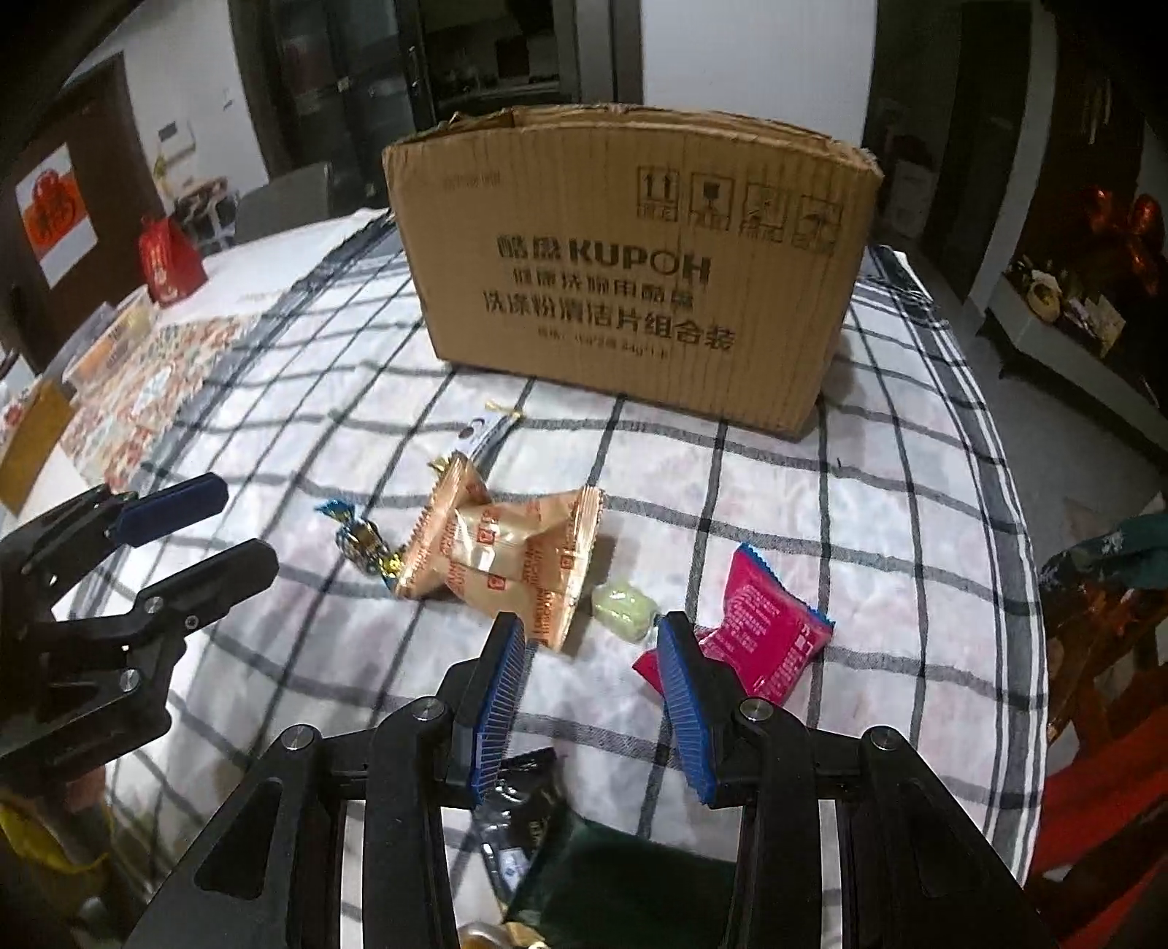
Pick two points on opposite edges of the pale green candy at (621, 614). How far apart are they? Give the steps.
Physical span ≈ 2.1 cm
Opposite edges: (610, 631), (639, 589)
Span in the image = √((639 - 610)² + (631 - 589)²) = 51 px
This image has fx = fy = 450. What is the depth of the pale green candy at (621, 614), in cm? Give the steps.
Distance = focal length × physical span / span in the image = 450 × 2.1 / 51 = 18.5 cm
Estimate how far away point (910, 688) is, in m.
0.153
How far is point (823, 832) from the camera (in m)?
0.125
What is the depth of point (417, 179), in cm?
16.8
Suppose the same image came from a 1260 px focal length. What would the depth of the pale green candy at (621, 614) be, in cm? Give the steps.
Distance = focal length × physical span / span in the image = 1260 × 2.1 / 51 = 51.9 cm
